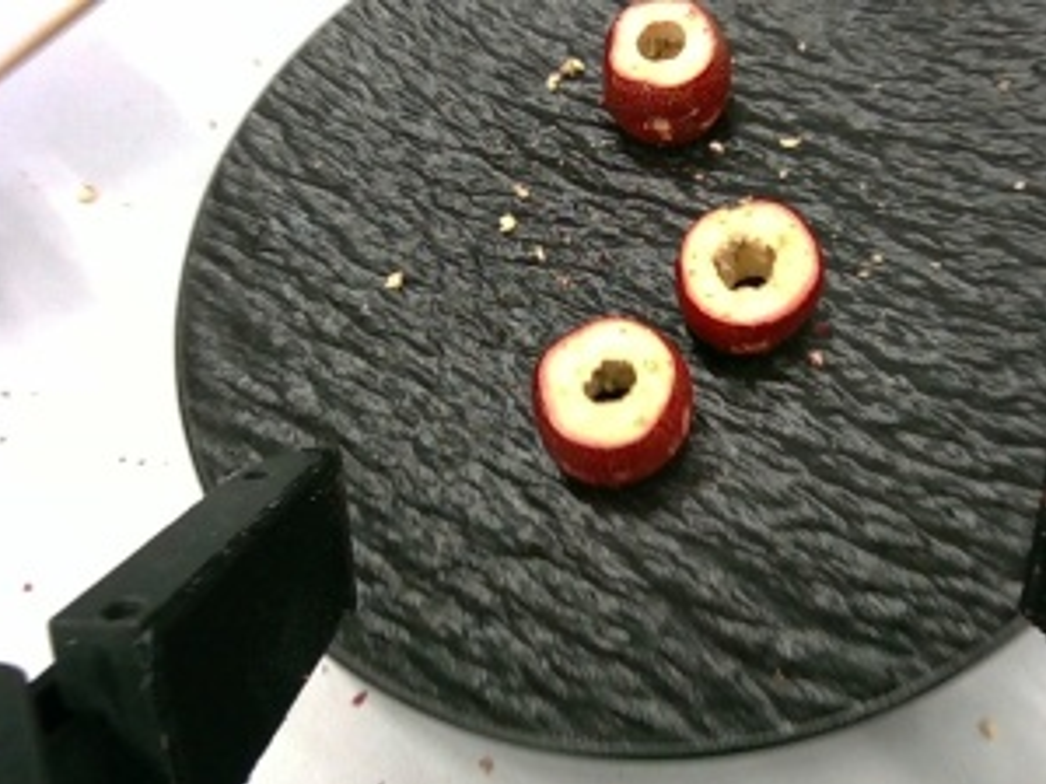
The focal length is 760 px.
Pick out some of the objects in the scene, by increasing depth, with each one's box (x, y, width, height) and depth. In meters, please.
- red cored fruit: [532, 318, 161, 168], 0.144 m
- red cored fruit: [675, 200, 151, 154], 0.155 m
- red cored fruit: [605, 0, 126, 147], 0.163 m

